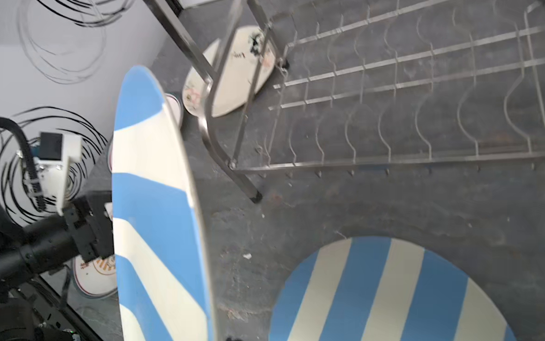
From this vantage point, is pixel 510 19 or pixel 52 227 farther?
pixel 510 19

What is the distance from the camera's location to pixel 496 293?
0.972 ft

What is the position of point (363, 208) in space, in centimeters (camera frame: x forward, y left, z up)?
(37.3, -9.8, -4.1)

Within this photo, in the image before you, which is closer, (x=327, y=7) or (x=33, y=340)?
(x=33, y=340)

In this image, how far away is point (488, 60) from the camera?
401mm

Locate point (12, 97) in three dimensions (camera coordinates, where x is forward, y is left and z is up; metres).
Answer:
(0.562, 0.541, 0.143)

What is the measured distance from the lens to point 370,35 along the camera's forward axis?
494mm

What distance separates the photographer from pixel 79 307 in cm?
46.9

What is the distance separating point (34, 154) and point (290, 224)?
312mm

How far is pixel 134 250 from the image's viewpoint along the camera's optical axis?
161 mm

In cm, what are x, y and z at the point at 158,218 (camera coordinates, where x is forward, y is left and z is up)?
(14.0, 5.5, -2.2)

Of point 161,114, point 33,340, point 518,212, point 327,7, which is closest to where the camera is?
point 161,114

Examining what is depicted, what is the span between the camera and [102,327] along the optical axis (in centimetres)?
43.1

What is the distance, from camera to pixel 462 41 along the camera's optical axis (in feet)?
1.401

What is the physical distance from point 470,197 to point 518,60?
0.158 metres

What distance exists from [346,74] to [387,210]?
20.5 cm

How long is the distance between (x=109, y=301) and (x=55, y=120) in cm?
43.2

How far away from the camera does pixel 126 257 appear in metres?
0.169

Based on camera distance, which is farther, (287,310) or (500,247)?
(287,310)

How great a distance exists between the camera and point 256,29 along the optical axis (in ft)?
1.939

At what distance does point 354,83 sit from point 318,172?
0.446 ft

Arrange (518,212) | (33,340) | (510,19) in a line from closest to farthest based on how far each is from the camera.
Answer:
(518,212), (33,340), (510,19)
